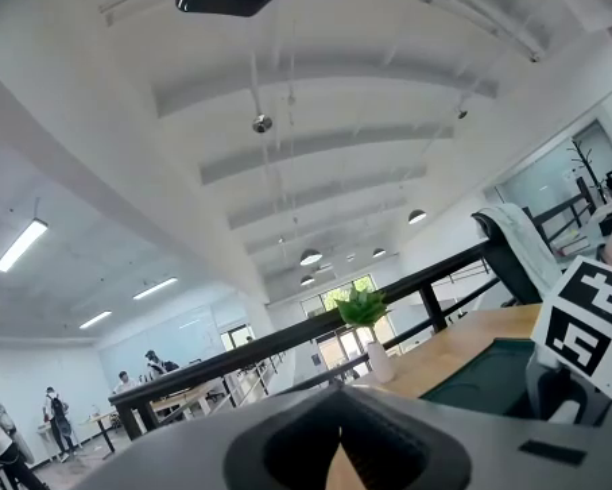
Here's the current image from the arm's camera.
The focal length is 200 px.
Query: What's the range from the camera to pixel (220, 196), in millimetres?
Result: 3950 millimetres or so.
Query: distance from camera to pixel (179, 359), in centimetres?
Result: It's about 452.2 centimetres away.
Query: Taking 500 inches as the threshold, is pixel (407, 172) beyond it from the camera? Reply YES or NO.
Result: NO
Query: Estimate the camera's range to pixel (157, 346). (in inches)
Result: It's roughly 179.0 inches from the lens.
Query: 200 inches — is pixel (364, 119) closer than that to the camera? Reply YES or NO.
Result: YES
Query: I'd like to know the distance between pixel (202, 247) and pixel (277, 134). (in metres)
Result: Estimated: 2.054 metres.
